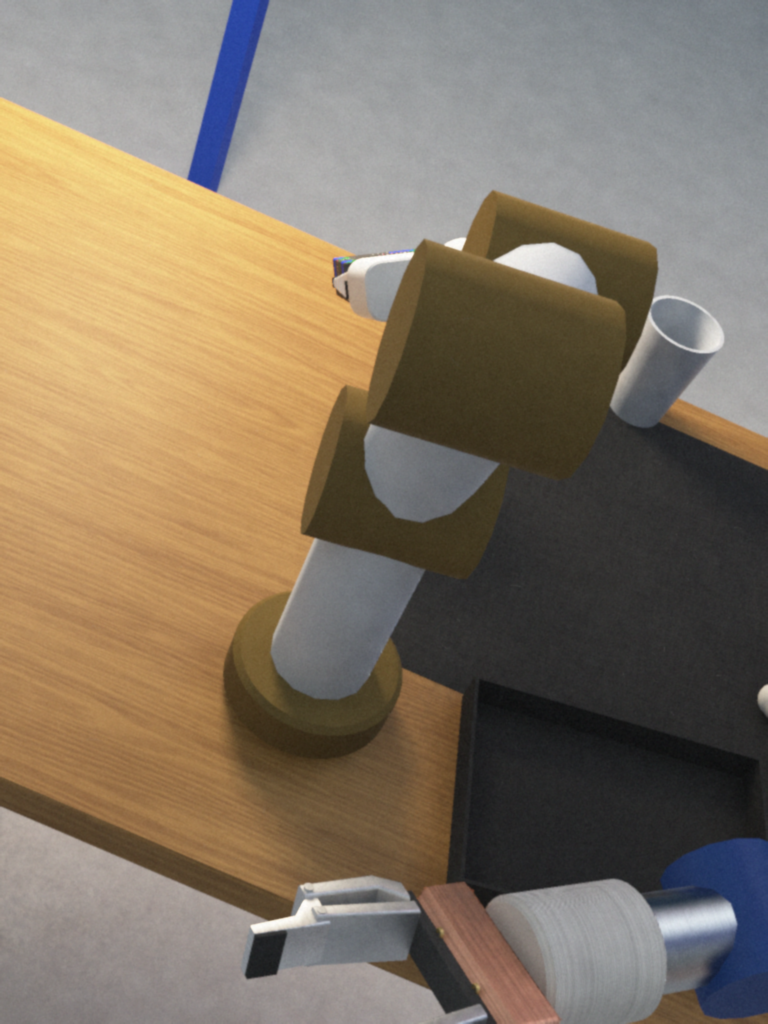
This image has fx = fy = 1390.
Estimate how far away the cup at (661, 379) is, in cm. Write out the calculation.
True size ≈ 11.2 cm
Endpoints: (641, 426), (695, 304)
Size in the image = √((695 - 641)² + (426 - 304)²) = 133 px
Distance = focal length · true size / size in the image = 1390 · 11.2 / 133 = 117.1 cm
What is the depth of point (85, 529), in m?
0.928
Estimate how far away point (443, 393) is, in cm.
58.6
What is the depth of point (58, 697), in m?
0.837
